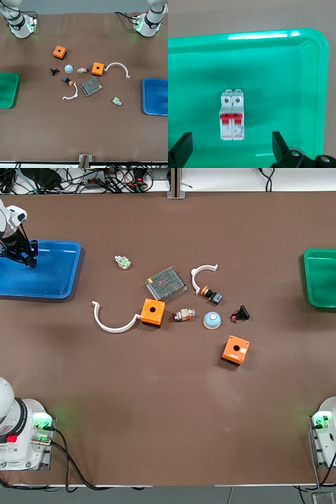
Need the farther of the white-grey rectangular breaker seen at column 232, row 115 and point column 300, row 67 from the camera. point column 300, row 67
Need the farther of point column 284, row 71 and point column 195, row 48 from the camera. point column 284, row 71
Need the farther of point column 260, row 130 and point column 184, row 52 from the camera. point column 260, row 130
